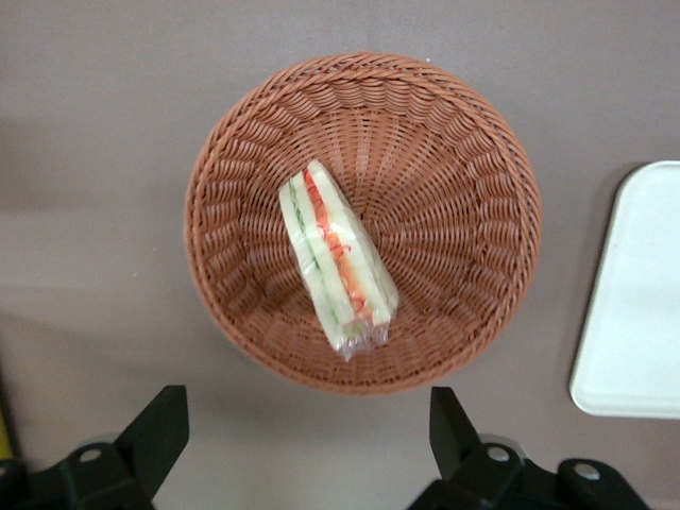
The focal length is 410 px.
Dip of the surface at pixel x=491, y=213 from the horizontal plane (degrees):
63 degrees
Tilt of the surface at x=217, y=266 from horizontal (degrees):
61 degrees
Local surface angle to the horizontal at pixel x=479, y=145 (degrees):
65 degrees
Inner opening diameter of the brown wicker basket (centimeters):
27.3 cm
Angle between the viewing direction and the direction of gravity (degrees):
19 degrees
